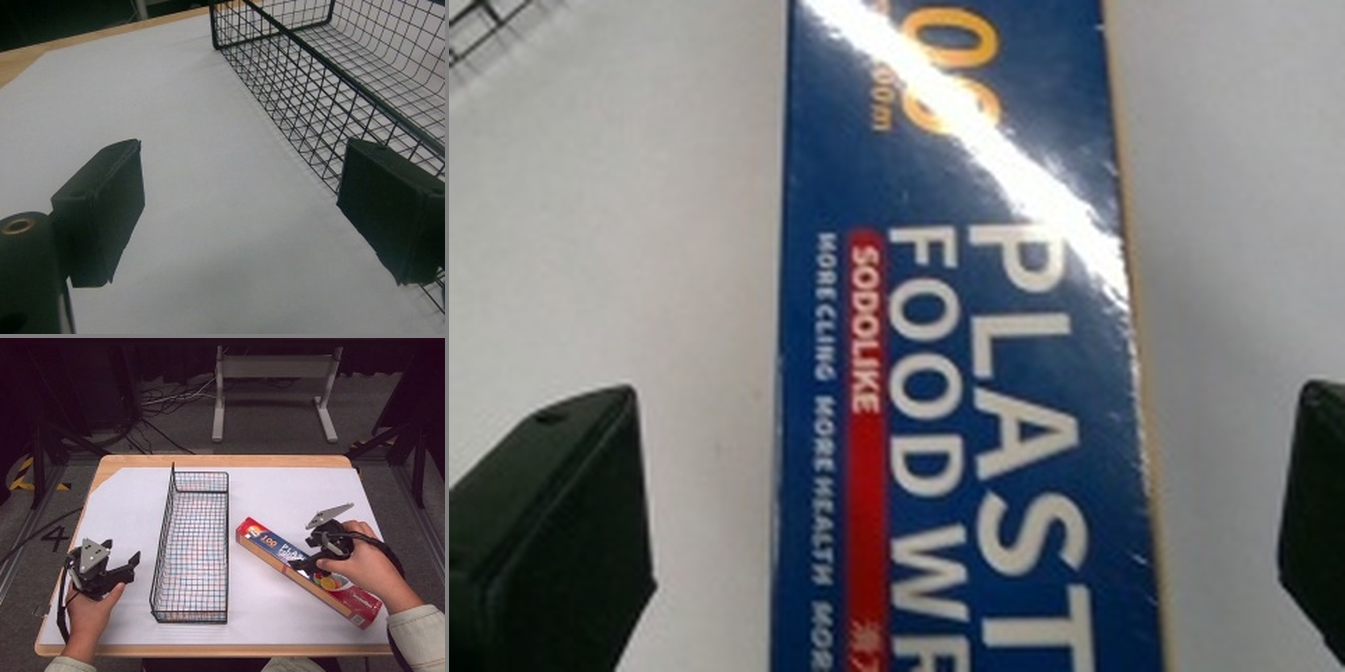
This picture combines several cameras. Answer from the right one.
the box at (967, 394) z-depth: 125 mm
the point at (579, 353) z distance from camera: 190 mm
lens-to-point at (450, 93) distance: 211 mm
